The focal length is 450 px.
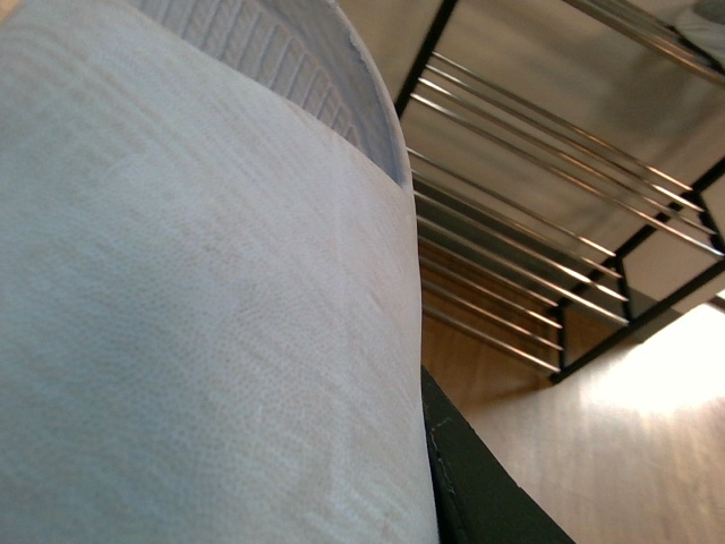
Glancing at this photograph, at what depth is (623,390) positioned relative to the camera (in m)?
0.82

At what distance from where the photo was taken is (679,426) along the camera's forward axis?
2.635 ft

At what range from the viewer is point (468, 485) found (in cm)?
6.4

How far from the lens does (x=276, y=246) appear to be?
6.2 cm

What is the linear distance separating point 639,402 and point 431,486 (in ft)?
3.02

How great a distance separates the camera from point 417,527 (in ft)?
0.20

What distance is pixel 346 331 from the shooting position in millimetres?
65

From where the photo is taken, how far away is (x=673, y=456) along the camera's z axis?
0.76 metres

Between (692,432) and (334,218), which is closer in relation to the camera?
(334,218)

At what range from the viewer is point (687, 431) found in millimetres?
802

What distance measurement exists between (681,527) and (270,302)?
2.885 ft

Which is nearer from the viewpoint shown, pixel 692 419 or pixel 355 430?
pixel 355 430

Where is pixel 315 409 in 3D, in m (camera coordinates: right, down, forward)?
(-0.006, 0.018, 0.060)

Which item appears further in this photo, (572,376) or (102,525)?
(572,376)

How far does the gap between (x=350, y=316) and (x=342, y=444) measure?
18mm

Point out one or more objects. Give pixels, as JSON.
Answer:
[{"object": "rack", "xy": [532, 260]}]

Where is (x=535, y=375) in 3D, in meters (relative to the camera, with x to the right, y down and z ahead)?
(0.301, 0.171, 0.786)

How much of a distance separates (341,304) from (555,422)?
2.554 feet
